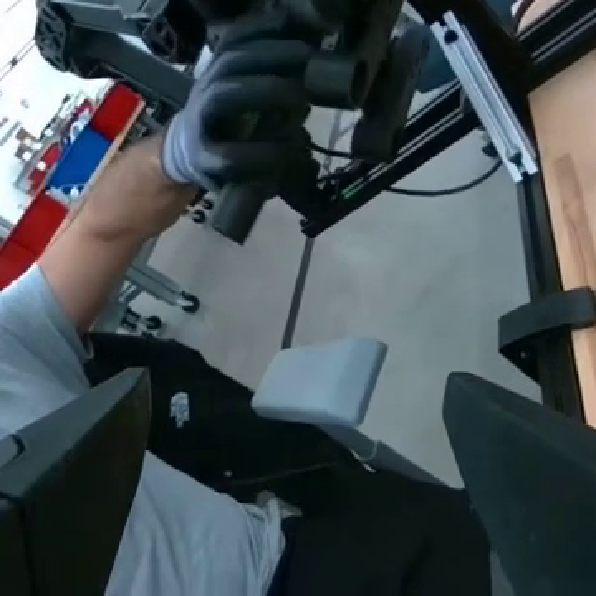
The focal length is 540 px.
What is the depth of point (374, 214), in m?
2.39
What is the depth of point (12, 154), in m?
4.64
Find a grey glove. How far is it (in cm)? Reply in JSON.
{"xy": [235, 138], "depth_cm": 29.9}
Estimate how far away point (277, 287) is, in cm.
279.9
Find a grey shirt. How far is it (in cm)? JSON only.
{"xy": [202, 545], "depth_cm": 61.6}
